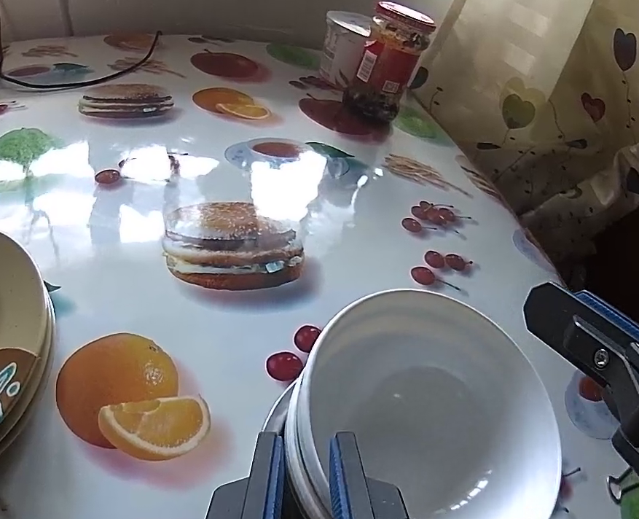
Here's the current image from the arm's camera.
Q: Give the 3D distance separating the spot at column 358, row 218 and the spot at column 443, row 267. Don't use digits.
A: Eight centimetres.
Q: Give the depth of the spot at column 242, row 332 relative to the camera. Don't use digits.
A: Twenty-five centimetres.
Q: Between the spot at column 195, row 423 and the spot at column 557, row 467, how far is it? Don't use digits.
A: Seventeen centimetres.
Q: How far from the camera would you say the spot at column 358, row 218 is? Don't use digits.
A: Thirty-five centimetres.
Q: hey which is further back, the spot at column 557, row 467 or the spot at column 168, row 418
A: The spot at column 168, row 418.
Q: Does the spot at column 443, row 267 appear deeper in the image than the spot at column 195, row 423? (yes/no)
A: Yes.
